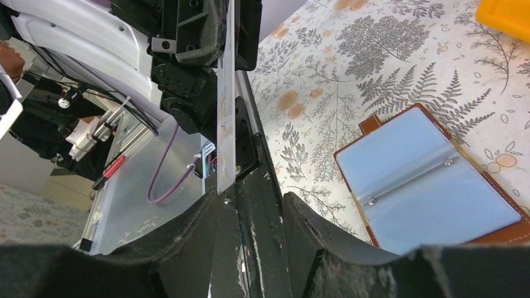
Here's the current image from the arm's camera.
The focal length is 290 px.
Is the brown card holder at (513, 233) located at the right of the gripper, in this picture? Yes
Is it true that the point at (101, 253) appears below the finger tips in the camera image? Yes.
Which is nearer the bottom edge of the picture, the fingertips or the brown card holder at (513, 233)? The brown card holder at (513, 233).
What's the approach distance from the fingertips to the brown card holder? 0.5 centimetres forward.
